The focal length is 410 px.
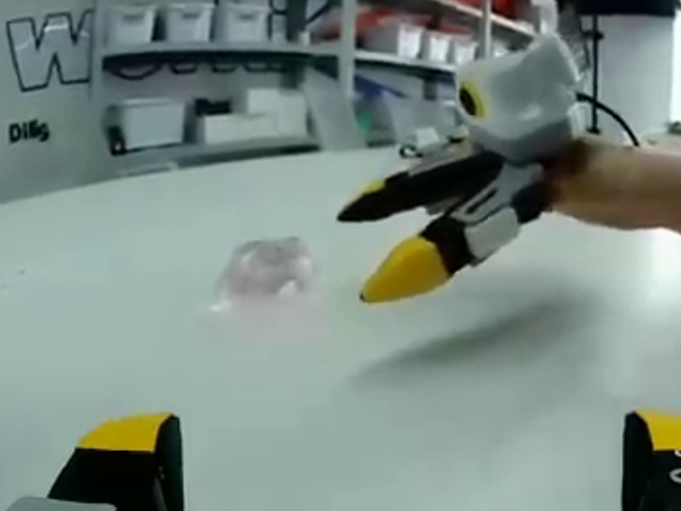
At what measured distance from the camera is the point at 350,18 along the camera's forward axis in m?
2.240

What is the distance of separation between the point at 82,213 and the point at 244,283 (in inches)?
19.10

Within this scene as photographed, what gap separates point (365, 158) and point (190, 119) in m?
1.555

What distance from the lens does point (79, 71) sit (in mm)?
1885

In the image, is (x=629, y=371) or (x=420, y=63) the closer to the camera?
(x=629, y=371)

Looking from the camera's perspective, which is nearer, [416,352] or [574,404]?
[574,404]

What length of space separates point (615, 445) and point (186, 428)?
0.225m

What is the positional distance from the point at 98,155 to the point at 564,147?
7.743 feet

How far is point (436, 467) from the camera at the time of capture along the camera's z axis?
17.1cm

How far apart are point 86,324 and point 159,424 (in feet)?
0.827

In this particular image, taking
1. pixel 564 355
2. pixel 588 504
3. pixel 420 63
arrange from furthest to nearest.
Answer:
1. pixel 420 63
2. pixel 564 355
3. pixel 588 504

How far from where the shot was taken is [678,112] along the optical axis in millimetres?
3366

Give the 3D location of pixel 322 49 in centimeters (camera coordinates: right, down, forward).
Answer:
(-13.5, -119.2, 220.7)

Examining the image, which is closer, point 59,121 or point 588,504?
point 588,504

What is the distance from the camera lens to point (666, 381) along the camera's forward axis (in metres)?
0.197

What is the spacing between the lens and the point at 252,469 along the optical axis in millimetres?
174

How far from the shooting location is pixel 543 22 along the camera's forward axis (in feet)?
11.190

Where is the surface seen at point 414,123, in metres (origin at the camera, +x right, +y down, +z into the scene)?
(0.508, -0.932, 2.789)

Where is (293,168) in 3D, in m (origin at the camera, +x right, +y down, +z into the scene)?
(-0.116, -0.207, 0.980)

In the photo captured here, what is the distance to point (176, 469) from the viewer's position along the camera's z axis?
0.095 meters

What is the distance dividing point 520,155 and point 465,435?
0.575 ft

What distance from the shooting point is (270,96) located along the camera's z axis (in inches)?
84.56

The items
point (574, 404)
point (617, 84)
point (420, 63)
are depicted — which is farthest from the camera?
point (617, 84)
